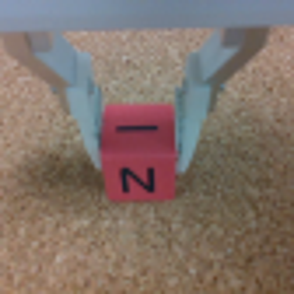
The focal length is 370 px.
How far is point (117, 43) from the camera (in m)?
0.277
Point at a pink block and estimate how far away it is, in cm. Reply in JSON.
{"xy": [138, 148], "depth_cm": 16.4}
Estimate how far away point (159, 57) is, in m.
0.266
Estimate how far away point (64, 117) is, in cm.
22.8
